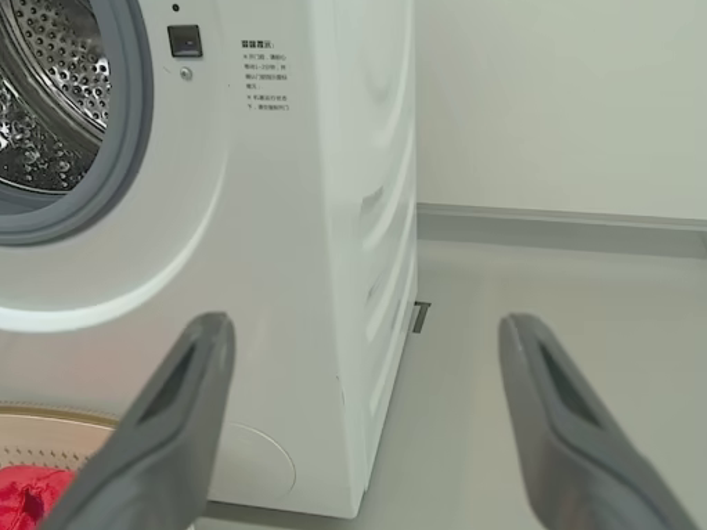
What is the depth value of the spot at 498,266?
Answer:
around 46.5 inches
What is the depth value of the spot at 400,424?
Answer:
around 32.4 inches
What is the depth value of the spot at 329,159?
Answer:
around 19.5 inches
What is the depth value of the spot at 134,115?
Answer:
around 20.2 inches
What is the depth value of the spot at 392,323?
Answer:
around 33.1 inches
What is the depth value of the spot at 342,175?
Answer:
around 21.0 inches
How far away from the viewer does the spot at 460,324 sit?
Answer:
around 40.2 inches
